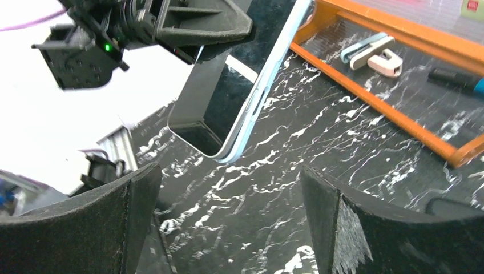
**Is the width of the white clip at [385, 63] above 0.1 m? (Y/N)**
N

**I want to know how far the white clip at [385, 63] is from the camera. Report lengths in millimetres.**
496 mm

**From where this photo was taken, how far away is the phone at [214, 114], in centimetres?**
18.4 cm

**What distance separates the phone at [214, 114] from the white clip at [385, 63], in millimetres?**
461 mm

